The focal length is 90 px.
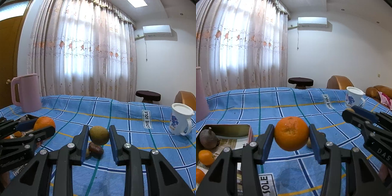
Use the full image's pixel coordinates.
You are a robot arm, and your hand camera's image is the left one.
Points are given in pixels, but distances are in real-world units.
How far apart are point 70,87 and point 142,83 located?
191.5 centimetres

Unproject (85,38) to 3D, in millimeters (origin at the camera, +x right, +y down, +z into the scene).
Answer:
(-193, -957, 1243)

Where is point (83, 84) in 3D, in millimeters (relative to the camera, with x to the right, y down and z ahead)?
(-223, -197, 1374)

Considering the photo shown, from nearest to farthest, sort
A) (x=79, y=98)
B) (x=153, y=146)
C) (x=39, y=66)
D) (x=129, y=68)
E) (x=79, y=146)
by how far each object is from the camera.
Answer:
1. (x=79, y=146)
2. (x=153, y=146)
3. (x=79, y=98)
4. (x=39, y=66)
5. (x=129, y=68)

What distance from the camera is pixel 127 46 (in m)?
1.926

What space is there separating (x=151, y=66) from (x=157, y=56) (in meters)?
0.343

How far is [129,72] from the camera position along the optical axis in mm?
2107

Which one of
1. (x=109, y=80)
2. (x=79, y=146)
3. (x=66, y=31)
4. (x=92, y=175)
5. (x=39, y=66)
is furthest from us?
(x=109, y=80)

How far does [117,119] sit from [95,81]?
118.5cm

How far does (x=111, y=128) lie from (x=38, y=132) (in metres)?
0.104

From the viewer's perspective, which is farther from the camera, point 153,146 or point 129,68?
point 129,68

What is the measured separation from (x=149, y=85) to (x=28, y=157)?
259.4cm

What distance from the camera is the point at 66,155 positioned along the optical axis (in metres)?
0.061

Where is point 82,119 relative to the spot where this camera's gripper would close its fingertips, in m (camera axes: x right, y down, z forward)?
(-0.065, 0.044, 0.243)

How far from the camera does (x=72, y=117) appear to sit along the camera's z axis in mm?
382

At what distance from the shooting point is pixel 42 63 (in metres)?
0.916

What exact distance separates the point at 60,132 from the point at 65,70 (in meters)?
1.041

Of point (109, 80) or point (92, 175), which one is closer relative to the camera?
point (92, 175)

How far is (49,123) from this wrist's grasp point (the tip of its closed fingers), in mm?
88

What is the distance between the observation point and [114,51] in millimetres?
1686

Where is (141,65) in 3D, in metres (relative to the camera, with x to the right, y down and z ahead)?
(1.187, -0.914, 2.217)

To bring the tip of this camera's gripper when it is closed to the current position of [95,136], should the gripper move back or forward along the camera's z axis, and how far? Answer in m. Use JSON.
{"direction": "back", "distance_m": 0.019}

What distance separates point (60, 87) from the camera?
1.128 m

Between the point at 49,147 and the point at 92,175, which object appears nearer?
the point at 92,175

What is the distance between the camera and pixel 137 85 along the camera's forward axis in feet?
7.863

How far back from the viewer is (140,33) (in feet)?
6.494

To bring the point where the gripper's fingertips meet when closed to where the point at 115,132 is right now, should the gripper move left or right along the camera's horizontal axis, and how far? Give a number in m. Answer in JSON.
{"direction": "right", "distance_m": 0.019}
